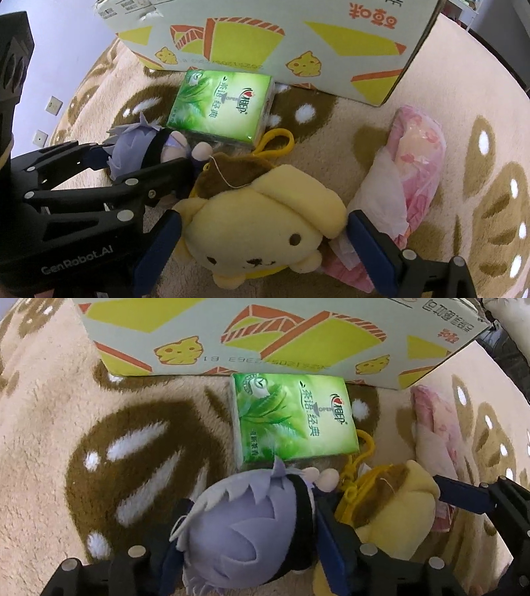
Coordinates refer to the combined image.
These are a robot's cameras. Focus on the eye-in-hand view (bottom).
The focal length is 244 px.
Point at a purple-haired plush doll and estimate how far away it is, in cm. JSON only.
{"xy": [251, 531], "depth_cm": 8.4}
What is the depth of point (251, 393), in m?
0.13
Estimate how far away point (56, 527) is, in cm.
11.1
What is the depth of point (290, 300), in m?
0.09
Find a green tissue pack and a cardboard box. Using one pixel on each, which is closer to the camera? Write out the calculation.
Green tissue pack: pixel (295, 421), depth: about 13.1 cm
Cardboard box: pixel (256, 303), depth: about 9.4 cm
Comparison: 9.4 < 13.1
Answer: cardboard box
